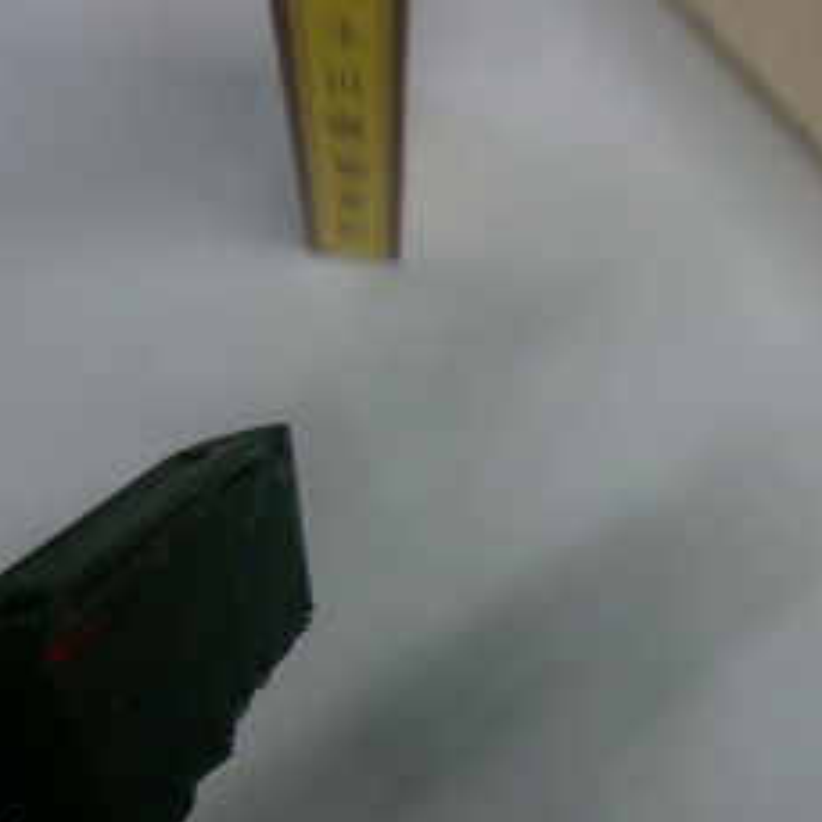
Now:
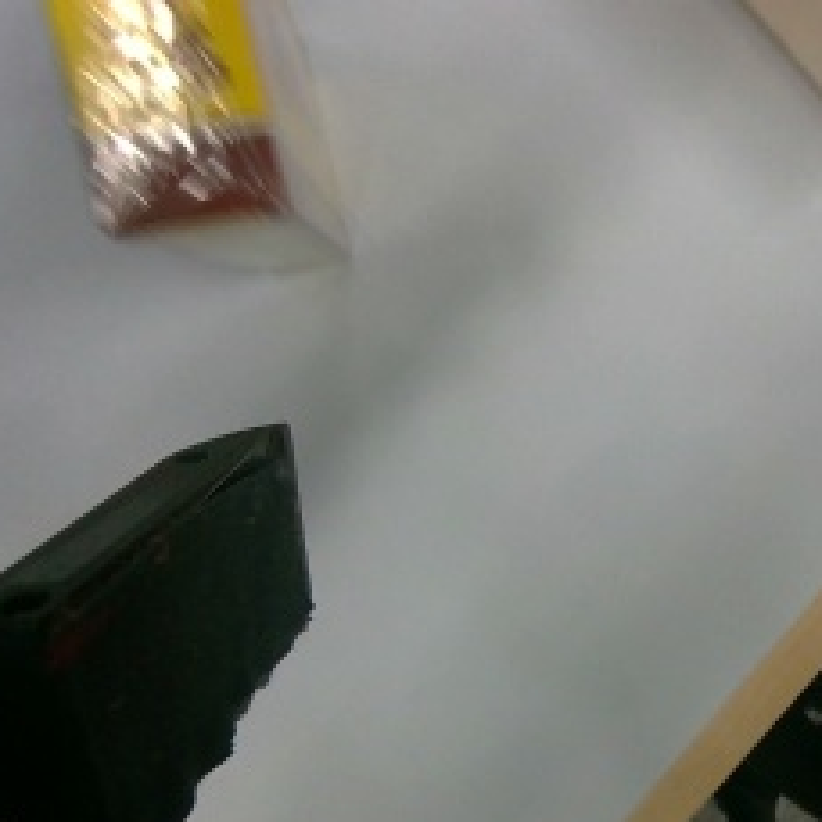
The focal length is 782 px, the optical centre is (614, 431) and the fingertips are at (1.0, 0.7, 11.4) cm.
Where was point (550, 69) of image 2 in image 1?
[637, 171]
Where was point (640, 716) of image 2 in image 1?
out of view
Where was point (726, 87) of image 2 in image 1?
[801, 227]
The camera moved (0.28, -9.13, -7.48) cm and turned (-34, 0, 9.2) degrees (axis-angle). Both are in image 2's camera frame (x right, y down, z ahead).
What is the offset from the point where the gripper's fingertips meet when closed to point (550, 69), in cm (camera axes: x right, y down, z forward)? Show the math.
Same point in image 1: (637, 171)
Lens distortion: small
Without the rotation = (637, 171) rotated by (34, 0, -9.2) degrees = (532, -582)
Disparity in y = -582 - 69 = -651 px
Pixels from centre = -582 - 431 = -1013 px
Depth = (focal length × move down - pixels from centre × move ahead) / disparity = (782 × (-9.13) - (-1013) × (-7.48)) / (-651) = (-7139.66 - 7577.24) / (-651) = -14716.9 / (-651) = 22.6 cm
Right of the camera = (x - centre x) × depth / focal length = (550 - 614) × 22.6 / 782 = -1.8 cm
Down from the camera = (y - centre y) × depth / focal length = (69 - 431) × 22.6 / 782 = -10.5 cm
Offset = (right, down, depth) - fingertips = (-1.8, -10.5, 22.6) - (1.0, 0.7, 11.4) = (-2.8, -11.2, 11.2) cm
Between the fingers? no
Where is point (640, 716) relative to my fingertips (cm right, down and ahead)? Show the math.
Same point in image 1: out of view, so can't triangulate
Depth by eye ≈ 26.6 cm
Right of the camera = (x - centre x) × depth / focal length = (640 - 614) × 26.6 / 782 = 0.9 cm
Down from the camera = (y - centre y) × depth / focal length = (716 - 431) × 26.6 / 782 = 9.7 cm
Offset = (right, down, depth) - fingertips = (0.9, 9.7, 26.6) - (1.0, 0.7, 11.4) = (-0.1, 9.0, 15.2) cm
Between the fingers? no
